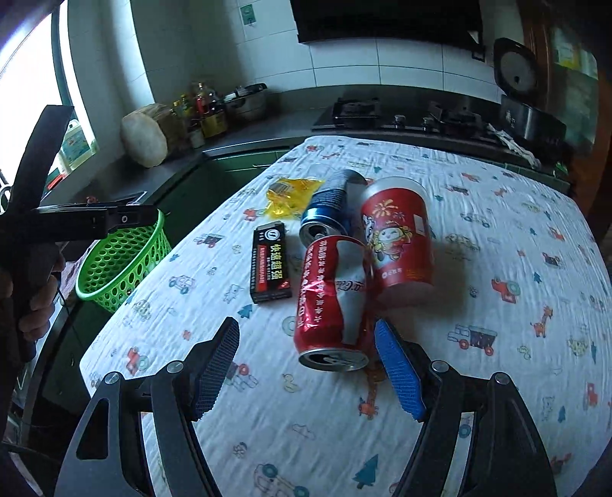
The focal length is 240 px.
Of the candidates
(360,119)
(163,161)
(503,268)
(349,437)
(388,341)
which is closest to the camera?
(388,341)

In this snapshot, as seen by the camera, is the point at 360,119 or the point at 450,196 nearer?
the point at 450,196

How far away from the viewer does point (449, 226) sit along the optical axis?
28.8 cm

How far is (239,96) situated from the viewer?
2.906 ft

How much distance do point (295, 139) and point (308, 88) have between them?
0.54 m

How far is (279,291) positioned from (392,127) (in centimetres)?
75.5

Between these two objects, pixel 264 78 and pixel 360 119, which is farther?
pixel 264 78

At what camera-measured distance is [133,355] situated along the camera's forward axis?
0.732 ft

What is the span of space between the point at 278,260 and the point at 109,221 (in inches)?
7.30

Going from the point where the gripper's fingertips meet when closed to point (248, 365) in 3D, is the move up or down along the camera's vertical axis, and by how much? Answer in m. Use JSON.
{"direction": "down", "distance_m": 0.065}

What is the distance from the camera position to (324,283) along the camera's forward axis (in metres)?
0.18

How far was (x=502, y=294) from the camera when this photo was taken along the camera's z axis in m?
0.20

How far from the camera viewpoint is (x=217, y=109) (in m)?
0.86

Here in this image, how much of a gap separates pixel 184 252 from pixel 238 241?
0.10 m

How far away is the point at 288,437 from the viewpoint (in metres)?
0.15

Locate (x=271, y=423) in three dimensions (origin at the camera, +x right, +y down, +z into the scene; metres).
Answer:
(-0.029, 0.140, 0.165)

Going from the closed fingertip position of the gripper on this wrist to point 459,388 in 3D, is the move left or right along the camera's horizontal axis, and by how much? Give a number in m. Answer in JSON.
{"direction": "right", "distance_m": 0.048}

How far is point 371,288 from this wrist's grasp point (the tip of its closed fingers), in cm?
8.7

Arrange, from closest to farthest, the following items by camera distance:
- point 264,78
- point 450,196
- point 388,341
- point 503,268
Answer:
1. point 388,341
2. point 503,268
3. point 450,196
4. point 264,78

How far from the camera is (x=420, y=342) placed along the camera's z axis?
19.2 centimetres

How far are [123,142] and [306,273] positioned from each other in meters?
1.25

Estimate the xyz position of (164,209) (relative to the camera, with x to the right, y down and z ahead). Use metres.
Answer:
(-0.480, -0.174, 0.688)

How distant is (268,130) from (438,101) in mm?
854

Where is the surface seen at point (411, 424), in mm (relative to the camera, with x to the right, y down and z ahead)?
(87, 134, 143)

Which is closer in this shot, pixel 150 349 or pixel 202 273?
pixel 150 349

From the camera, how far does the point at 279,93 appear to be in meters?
1.03

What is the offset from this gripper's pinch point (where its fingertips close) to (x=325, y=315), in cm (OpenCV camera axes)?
(1.3, 0.3, 3.4)
